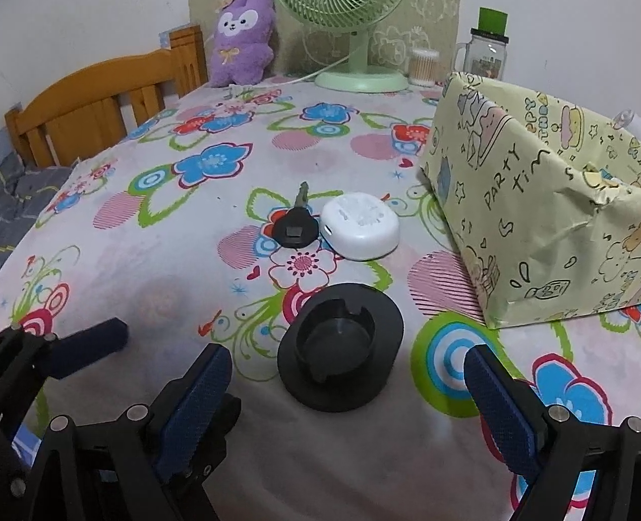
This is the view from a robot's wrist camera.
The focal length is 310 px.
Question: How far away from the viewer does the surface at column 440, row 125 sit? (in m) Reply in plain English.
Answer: The distance between the lens and the surface at column 440, row 125 is 0.198 m.

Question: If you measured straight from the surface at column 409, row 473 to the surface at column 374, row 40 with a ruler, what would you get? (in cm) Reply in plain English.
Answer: The direct distance between the surface at column 409, row 473 and the surface at column 374, row 40 works out to 69.9 cm.

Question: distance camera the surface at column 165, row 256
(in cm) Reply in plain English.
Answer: The camera sees the surface at column 165, row 256 at a depth of 19.7 cm.

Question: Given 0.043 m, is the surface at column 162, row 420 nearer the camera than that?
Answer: nope

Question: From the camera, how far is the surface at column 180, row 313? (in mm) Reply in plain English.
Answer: Looking through the camera, the surface at column 180, row 313 is about 164 mm away.

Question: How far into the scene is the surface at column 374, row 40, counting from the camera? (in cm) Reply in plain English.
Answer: The surface at column 374, row 40 sits 52.6 cm from the camera.

